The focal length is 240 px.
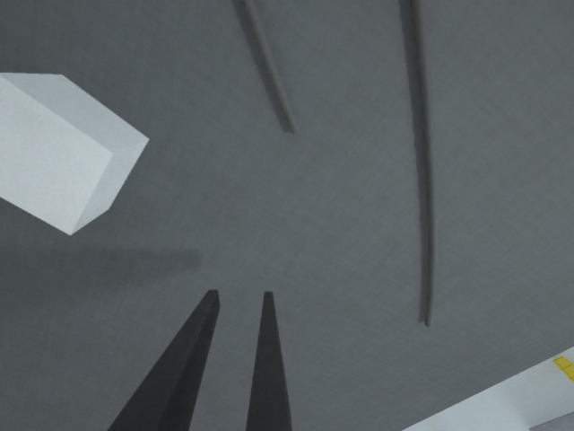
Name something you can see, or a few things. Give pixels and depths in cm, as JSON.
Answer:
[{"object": "block", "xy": [61, 150], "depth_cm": 7.8}]

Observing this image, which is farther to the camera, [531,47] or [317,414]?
[317,414]

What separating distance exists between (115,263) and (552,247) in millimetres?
224

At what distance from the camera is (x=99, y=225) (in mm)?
119

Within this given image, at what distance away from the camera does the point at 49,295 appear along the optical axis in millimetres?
143

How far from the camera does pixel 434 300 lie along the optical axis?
5.24 inches

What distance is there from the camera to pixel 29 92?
71mm

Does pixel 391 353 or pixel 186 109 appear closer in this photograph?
pixel 186 109

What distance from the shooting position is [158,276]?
134 millimetres

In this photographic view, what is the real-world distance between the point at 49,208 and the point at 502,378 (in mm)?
284

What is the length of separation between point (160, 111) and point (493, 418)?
283.3 cm

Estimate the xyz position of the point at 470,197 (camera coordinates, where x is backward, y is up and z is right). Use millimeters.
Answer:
(-107, 8, 81)

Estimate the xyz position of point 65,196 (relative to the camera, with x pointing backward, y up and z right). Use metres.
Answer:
(-0.086, 0.007, -0.079)

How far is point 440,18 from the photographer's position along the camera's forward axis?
77mm

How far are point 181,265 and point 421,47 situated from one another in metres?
0.139

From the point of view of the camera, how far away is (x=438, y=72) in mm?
84

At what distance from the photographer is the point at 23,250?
12.7 centimetres
